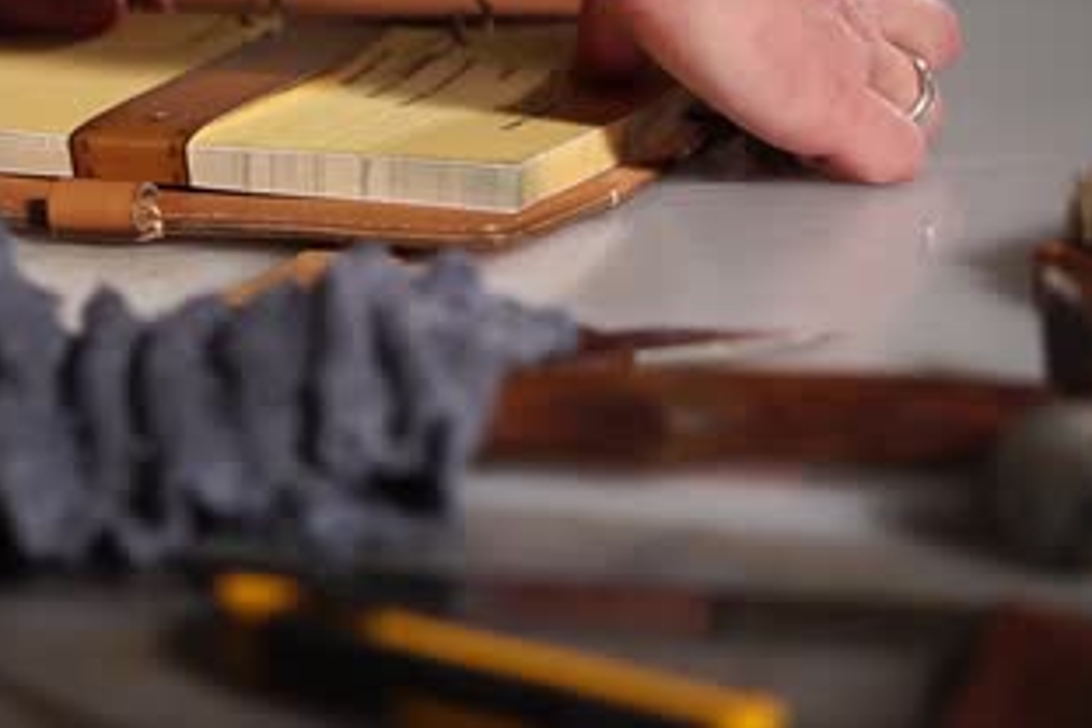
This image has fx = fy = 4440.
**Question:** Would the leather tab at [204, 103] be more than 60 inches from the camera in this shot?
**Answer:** No

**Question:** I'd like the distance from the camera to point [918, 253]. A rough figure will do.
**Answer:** 43 inches

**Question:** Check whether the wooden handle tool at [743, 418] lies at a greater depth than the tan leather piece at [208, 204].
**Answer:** No

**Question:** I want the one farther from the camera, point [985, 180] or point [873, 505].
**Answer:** Point [985, 180]

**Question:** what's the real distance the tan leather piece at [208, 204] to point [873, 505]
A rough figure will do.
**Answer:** 9 inches

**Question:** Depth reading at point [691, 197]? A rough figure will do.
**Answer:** 45 inches

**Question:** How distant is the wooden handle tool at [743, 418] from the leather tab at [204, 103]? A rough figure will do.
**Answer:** 9 inches

